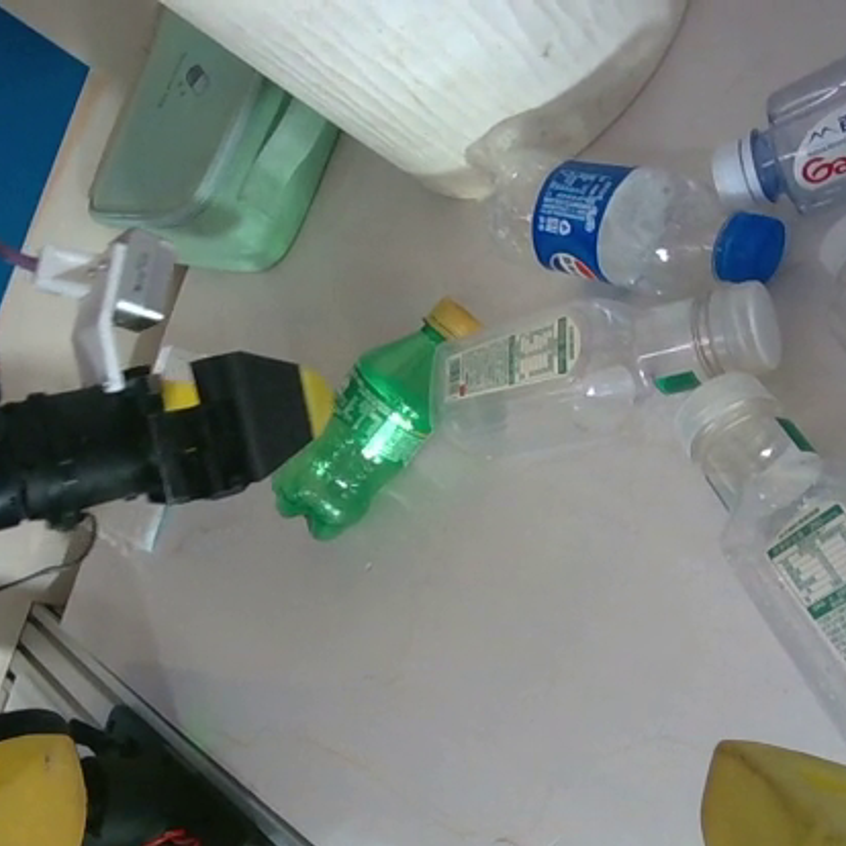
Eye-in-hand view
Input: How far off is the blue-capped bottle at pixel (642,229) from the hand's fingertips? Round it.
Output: approximately 34 cm
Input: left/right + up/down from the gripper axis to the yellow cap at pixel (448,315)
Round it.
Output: right by 3 cm, down by 4 cm
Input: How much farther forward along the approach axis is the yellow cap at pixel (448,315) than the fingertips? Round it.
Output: approximately 38 cm
